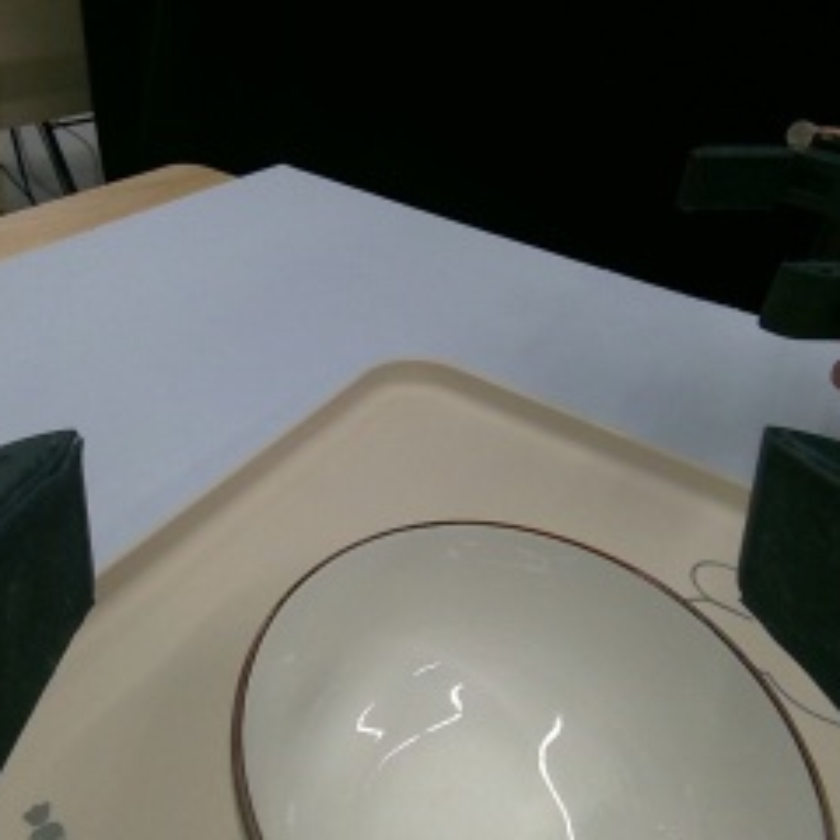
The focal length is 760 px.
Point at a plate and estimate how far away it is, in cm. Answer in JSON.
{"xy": [495, 691], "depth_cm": 20.2}
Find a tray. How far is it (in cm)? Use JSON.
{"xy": [428, 446], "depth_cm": 32.7}
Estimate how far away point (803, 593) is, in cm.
8.6
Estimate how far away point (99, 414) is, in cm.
32.4
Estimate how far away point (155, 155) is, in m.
1.366
